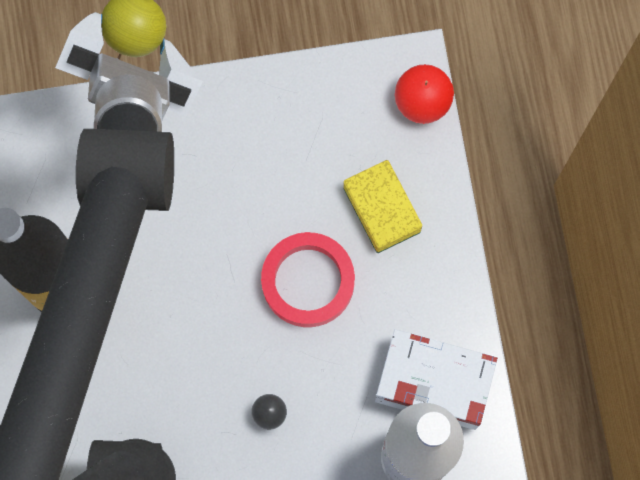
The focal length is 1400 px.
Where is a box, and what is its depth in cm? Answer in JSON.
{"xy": [436, 377], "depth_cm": 153.1}
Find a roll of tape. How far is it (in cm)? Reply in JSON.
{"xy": [301, 245], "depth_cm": 160.6}
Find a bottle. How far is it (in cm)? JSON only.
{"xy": [422, 443], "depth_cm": 130.0}
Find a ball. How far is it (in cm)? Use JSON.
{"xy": [269, 411], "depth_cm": 154.5}
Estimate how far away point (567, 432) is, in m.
2.453
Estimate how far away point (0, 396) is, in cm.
159.2
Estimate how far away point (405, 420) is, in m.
1.371
